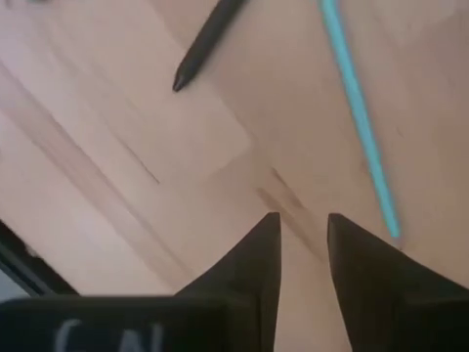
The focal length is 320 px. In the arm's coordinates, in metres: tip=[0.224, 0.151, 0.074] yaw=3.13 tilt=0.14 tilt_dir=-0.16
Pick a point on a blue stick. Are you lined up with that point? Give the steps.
Blue stick: at (361, 108)
Spot straight below the gripper: (316, 158)
Gap right in the picture ≈ 0.023 m
Gap up in the picture ≈ 0.030 m
Picture right, in the arm's axes = (cos(yaw), sin(yaw)) = (cos(3.13), sin(3.13)) = (-1.000, 0.012)
Picture up, in the arm's axes = (-sin(yaw), cos(yaw)) = (-0.012, -1.000)
Move = gap right × picture right + gap up × picture up = 0.023 × (-1.000, 0.012) + 0.030 × (-0.012, -1.000) = (-0.023, -0.030) m
New position = tip + move = (0.224, 0.151) + (-0.023, -0.030) = (0.201, 0.121) m
Distance to move = √((-0.023)² + (-0.030)²) = 0.038 m
Lined up (within 0.02 m)? 0.038 ≥ 0.02, so no
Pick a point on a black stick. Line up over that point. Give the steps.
Black stick: at (203, 49)
Spot straight below the gripper: (316, 158)
Gap right in the picture ≈ -0.061 m
Gap up in the picture ≈ 0.060 m
Picture right, in the arm's axes = (cos(yaw), sin(yaw)) = (cos(3.13), sin(3.13)) = (-1.000, 0.012)
Picture up, in the arm's axes = (-sin(yaw), cos(yaw)) = (-0.012, -1.000)
Move = gap right × picture right + gap up × picture up = -0.061 × (-1.000, 0.012) + 0.060 × (-0.012, -1.000) = (0.060, -0.061) m
New position = tip + move = (0.224, 0.151) + (0.060, -0.061) = (0.284, 0.090) m
Distance to move = √(0.060² + (-0.061)²) = 0.086 m
Lined up before moving (within 0.02 m)? 0.086 ≥ 0.02, so no
